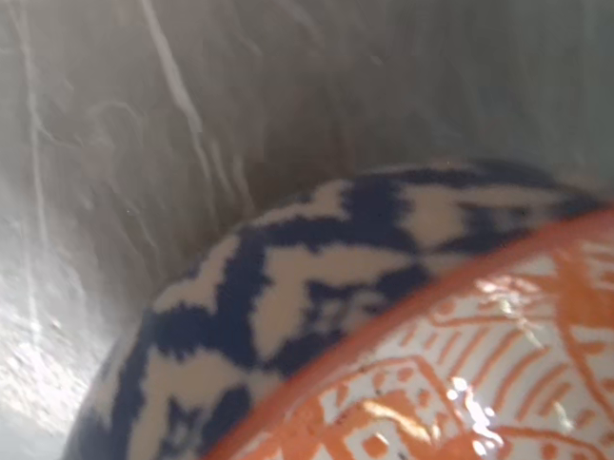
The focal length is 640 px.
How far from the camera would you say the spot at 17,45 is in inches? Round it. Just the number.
5
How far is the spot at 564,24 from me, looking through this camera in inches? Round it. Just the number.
6
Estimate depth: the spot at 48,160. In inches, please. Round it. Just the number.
5
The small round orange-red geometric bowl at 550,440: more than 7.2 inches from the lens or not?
nope
